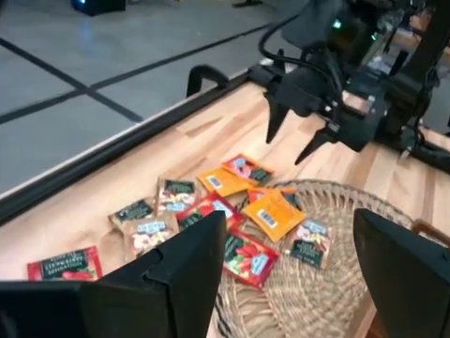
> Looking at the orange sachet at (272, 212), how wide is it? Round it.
0.07 m
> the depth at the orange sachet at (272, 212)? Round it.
0.44 m
